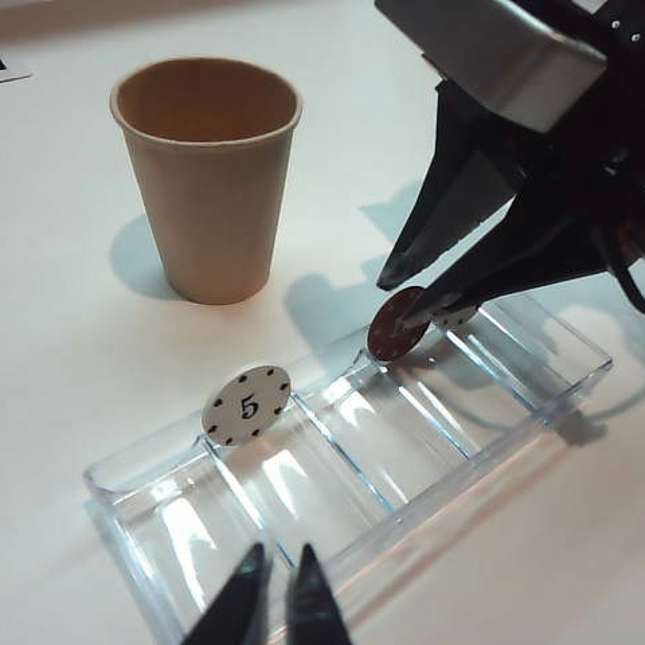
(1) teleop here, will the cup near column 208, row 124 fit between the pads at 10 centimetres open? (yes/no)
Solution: Yes.
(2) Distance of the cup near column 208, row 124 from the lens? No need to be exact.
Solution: 28 centimetres.
